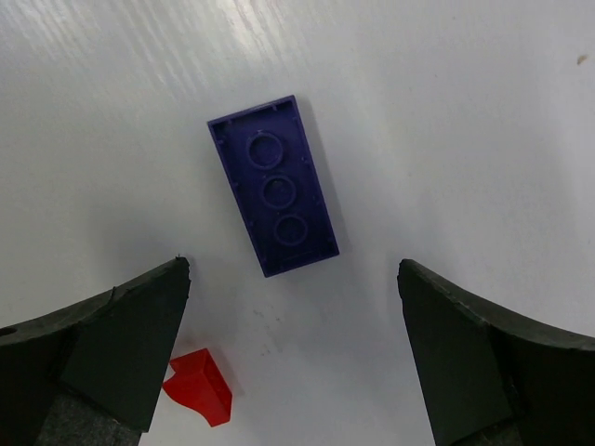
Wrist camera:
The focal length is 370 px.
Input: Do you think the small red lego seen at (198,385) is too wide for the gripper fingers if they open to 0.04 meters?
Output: No
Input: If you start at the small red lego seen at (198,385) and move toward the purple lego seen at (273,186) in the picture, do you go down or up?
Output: Up
